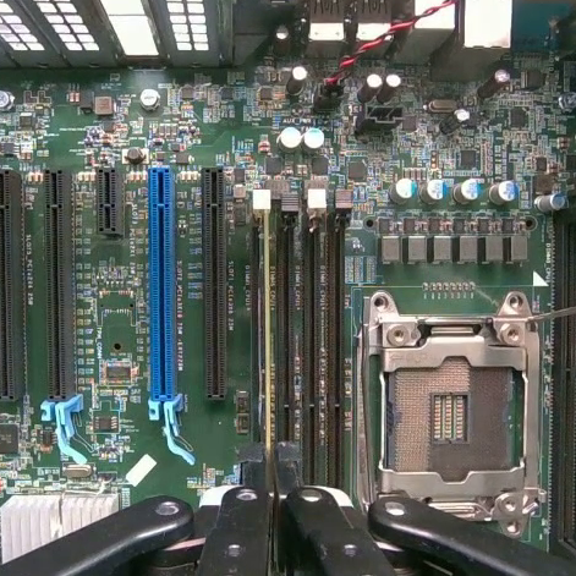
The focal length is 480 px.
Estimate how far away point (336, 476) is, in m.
0.195
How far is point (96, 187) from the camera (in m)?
0.193
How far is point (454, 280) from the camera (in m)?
0.196
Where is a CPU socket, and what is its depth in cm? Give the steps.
Pixel: (450, 382)
Edge pixels: (356, 413), (539, 414)
Span in the image = √((539 - 356)² + (414 - 413)²) = 183 px
True span ≈ 7.7 cm
Depth = focal length · true span / span in the image = 480 · 7.7 / 183 = 20.2 cm
